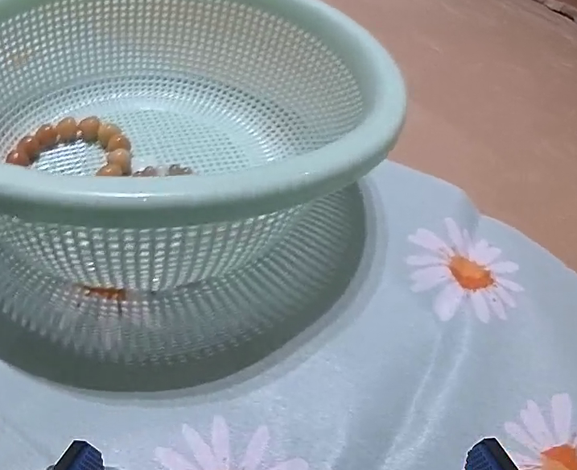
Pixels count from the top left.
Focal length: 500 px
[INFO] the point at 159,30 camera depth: 10.6 in.
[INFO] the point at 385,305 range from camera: 8.0 in.
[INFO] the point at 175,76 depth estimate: 11.2 in.
